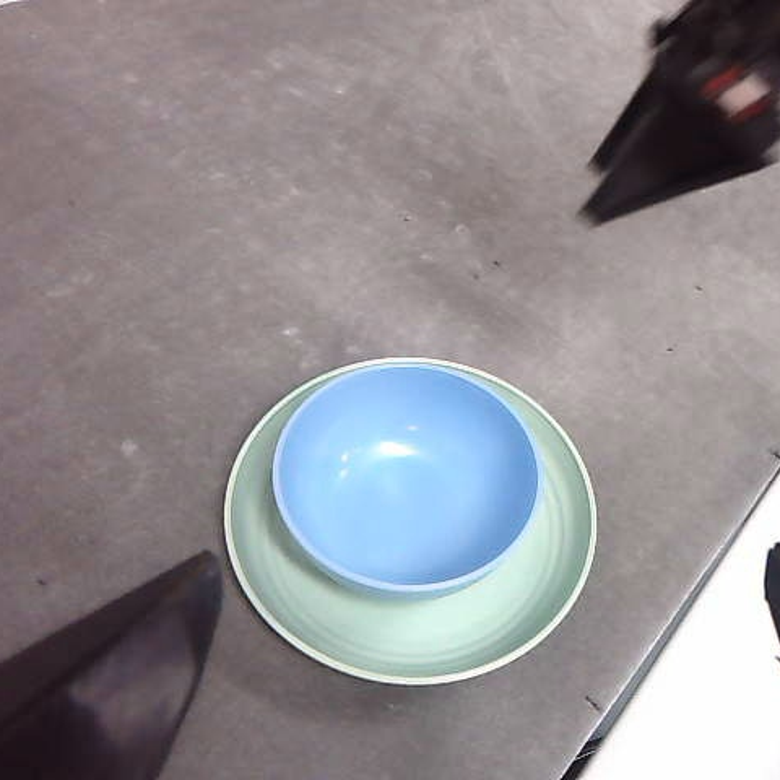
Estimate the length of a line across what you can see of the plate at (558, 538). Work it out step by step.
Actual size ≈ 18.2 cm
Edge pixels: (409, 358), (409, 684)
Apparent size = 684 - 358 = 326 px
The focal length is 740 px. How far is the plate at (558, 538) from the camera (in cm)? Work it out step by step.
Distance from the camera = focal length × actual size / apparent size = 740 × 18.2 / 326 = 41.3 cm
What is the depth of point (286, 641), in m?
0.37
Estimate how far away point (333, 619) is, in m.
0.37
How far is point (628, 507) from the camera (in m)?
0.46
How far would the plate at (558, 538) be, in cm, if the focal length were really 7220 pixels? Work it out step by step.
Distance from the camera = focal length × actual size / apparent size = 7220 × 18.2 / 326 = 403.1 cm
